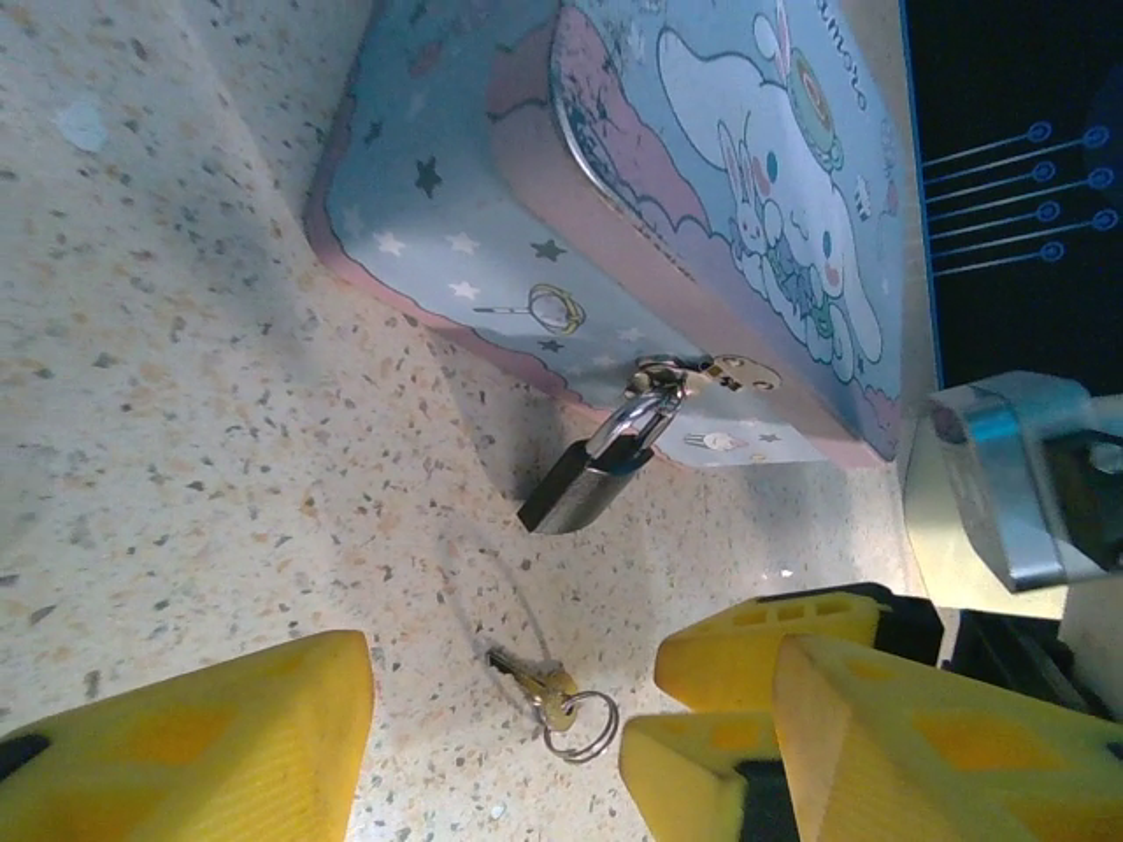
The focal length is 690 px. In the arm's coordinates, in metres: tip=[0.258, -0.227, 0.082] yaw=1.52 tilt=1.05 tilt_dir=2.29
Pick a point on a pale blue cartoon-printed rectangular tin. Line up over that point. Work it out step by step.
Pale blue cartoon-printed rectangular tin: at (702, 176)
Spot straight below the gripper: (294, 626)
Gap right in the image ≈ 0.034 m
Gap up in the image ≈ 0.087 m
Image right, in the arm's axes = (cos(yaw), sin(yaw)) = (cos(1.52), sin(1.52)) = (0.051, 0.999)
Image up, in the arm's axes = (-sin(yaw), cos(yaw)) = (-0.999, 0.051)
Move = gap right × image right + gap up × image up = 0.034 × (0.051, 0.999) + 0.087 × (-0.999, 0.051) = (-0.085, 0.038) m
New position = tip + move = (0.258, -0.227) + (-0.085, 0.038) = (0.173, -0.189) m
Distance to move = √((-0.085)² + 0.038²) = 0.093 m
Lined up before moving (within 0.02 m)? 0.093 ≥ 0.02, so no
